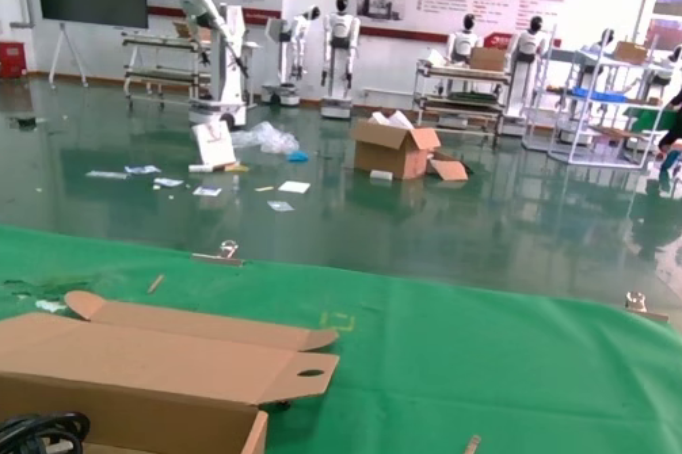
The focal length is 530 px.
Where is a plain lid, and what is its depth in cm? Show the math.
Pixel: (115, 313)
Opposite edges: (67, 303), (331, 344)
Size in pixels = sqrt((331 - 67)^2 + (344 - 303)^2) = 267 px
True size ≈ 29.0 cm
Distance from the camera = focal length * true size / size in pixels = 530 * 29.0 / 267 = 57.6 cm
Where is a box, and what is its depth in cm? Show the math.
Pixel: (396, 151)
Opposite edges: (355, 147), (428, 155)
Size in pixels = sqrt((428 - 355)^2 + (155 - 147)^2) = 73 px
True size ≈ 56.7 cm
Distance from the camera = focal length * true size / size in pixels = 530 * 56.7 / 73 = 411.7 cm
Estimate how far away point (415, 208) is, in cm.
362.3
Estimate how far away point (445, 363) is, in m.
0.563
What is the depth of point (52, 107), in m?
5.097
